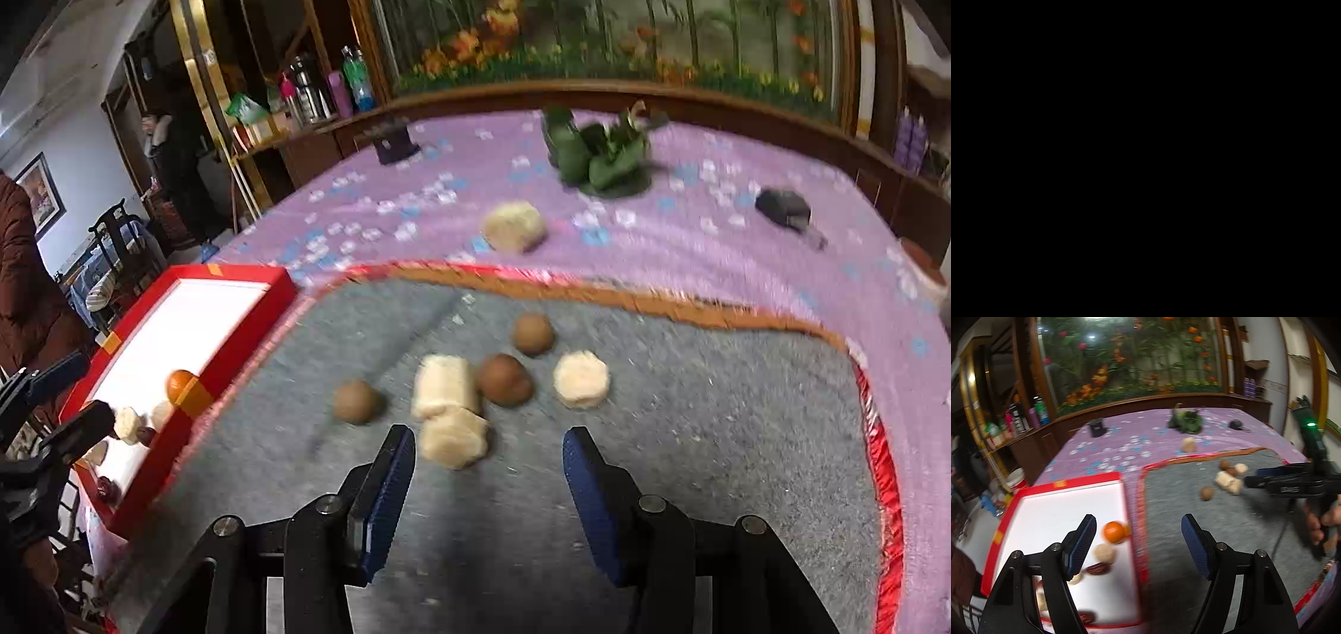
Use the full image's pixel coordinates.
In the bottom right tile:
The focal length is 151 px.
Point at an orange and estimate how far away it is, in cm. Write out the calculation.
Pixel: (1113, 532)
Opposite edges: (1105, 523), (1122, 539)
Span in the image = sqrt((1122 - 1105)^2 + (539 - 523)^2) = 23 px
Actual span ≈ 3.0 cm
Distance = focal length * actual span / span in the image = 151 * 3.0 / 23 = 19.7 cm
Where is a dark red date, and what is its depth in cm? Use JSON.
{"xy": [1097, 569], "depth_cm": 15.5}
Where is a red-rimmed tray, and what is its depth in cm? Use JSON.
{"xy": [1062, 484], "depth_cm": 29.3}
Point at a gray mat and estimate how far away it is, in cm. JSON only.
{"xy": [1183, 492], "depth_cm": 25.3}
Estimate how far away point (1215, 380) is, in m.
1.17
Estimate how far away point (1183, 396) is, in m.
1.21
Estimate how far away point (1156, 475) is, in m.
0.30
